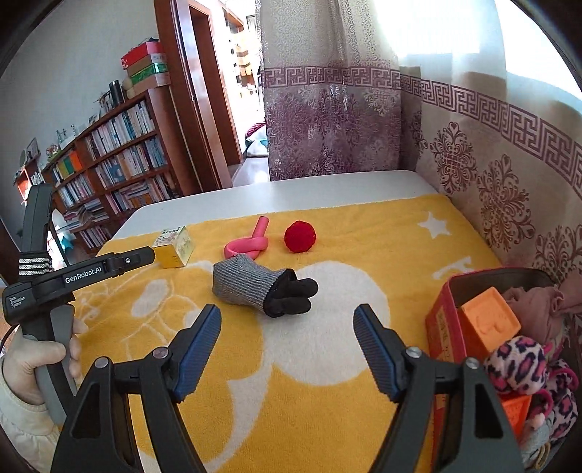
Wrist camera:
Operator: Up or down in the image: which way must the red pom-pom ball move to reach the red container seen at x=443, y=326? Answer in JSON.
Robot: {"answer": "down"}
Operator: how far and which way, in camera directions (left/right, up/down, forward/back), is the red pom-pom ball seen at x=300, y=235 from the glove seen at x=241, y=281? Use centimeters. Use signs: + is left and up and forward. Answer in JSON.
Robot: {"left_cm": -6.3, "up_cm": 5.0, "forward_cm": 6.7}
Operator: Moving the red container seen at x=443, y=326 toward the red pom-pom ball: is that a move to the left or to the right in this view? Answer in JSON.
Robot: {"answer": "left"}
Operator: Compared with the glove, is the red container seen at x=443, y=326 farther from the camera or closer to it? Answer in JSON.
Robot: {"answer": "closer"}
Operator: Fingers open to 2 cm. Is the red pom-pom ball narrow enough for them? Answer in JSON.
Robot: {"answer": false}
